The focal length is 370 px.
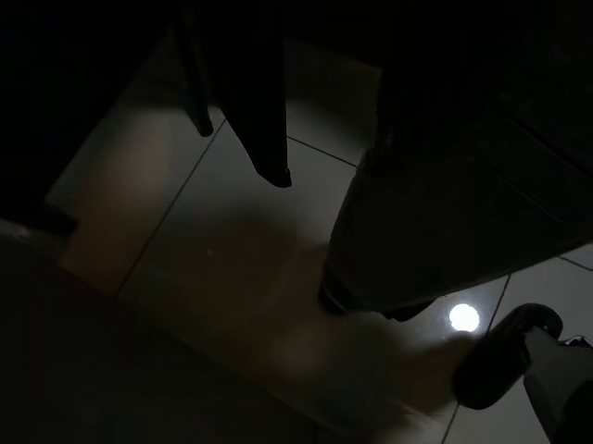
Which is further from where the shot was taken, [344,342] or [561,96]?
[344,342]

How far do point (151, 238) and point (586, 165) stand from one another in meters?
0.610

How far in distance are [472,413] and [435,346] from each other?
0.104 m

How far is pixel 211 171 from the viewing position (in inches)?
24.73

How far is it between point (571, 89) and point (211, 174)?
591mm

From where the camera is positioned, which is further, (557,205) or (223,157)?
(223,157)

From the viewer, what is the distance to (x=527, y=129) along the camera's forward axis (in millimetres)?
94

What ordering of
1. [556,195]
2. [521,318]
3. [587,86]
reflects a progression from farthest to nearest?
[521,318] → [556,195] → [587,86]

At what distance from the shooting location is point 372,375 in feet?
1.772

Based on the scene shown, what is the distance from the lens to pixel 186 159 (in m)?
0.638

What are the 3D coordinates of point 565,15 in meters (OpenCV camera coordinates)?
(0.054, -0.042, 0.073)

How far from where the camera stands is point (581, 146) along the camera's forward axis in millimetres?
86

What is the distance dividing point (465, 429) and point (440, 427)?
0.036 m

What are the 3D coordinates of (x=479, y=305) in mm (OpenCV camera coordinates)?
(280, 119, 556)

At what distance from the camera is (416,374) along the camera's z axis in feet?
1.768

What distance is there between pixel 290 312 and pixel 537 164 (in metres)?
0.487

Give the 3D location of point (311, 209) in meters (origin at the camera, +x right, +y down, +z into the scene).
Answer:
(0.025, -0.029, 0.591)

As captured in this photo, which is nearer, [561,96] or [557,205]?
[561,96]

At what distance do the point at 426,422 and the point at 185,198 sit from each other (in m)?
0.511

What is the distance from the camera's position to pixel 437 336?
1.805ft

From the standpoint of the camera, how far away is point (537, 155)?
9.6 centimetres

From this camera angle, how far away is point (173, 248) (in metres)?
0.603

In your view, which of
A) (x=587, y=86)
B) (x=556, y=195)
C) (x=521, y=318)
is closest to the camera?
(x=587, y=86)
